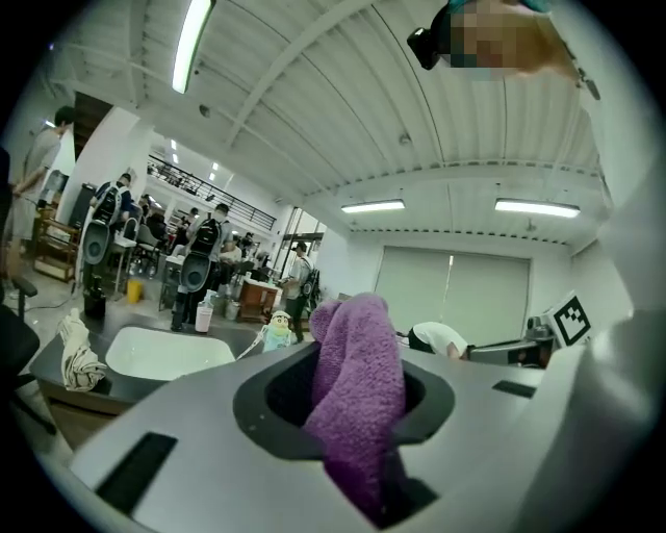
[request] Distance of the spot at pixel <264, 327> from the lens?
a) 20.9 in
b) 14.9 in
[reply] a
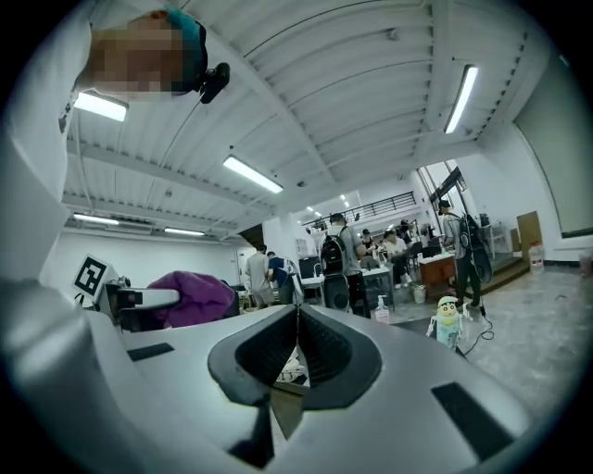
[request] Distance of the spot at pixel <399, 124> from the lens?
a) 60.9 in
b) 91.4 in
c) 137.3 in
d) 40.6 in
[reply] a
